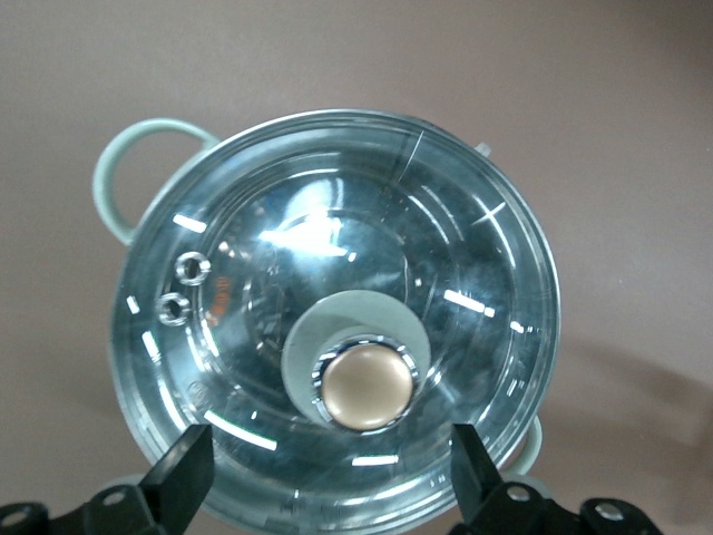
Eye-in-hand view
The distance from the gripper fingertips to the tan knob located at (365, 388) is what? roughly 0.9 in
